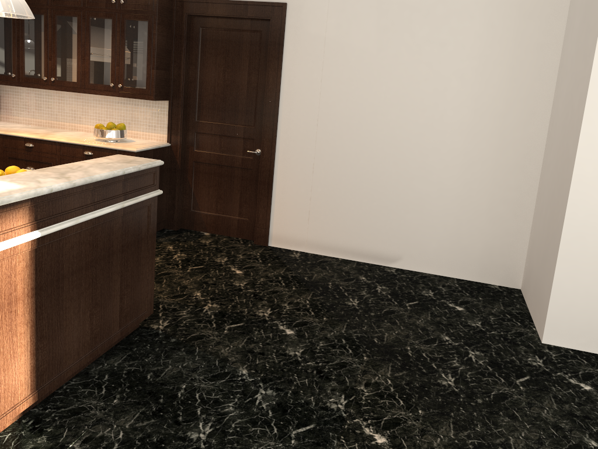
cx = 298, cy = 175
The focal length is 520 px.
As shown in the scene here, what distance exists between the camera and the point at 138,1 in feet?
15.8

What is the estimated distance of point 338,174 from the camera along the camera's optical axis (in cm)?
485

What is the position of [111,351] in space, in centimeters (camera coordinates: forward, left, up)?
(301, 110, -102)

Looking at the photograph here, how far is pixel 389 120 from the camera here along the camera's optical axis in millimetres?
4653

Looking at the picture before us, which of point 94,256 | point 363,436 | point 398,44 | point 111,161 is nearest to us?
point 363,436

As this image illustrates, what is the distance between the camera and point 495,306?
4.14m

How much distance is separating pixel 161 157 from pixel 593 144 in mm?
3755

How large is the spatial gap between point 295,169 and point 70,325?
277 centimetres

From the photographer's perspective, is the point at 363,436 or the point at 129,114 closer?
the point at 363,436

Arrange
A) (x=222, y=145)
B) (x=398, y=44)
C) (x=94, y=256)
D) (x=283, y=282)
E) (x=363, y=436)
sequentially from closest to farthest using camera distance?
(x=363, y=436) < (x=94, y=256) < (x=283, y=282) < (x=398, y=44) < (x=222, y=145)

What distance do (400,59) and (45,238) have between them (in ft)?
10.8

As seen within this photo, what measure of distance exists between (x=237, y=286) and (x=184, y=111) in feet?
6.64

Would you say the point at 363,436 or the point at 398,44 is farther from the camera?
the point at 398,44

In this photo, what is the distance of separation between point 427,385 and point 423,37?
286 centimetres

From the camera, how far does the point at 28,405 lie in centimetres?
232

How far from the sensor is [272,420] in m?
2.52

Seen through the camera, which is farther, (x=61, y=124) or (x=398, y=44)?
(x=61, y=124)

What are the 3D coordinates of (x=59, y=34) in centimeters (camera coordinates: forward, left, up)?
(509, 237, 140)

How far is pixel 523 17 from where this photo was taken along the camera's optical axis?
423cm

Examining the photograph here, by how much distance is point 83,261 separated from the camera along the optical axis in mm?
2577

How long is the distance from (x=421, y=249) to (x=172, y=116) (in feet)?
9.09

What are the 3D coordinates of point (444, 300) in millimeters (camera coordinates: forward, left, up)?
(4179, -1176, -1008)

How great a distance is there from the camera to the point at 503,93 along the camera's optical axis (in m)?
4.36
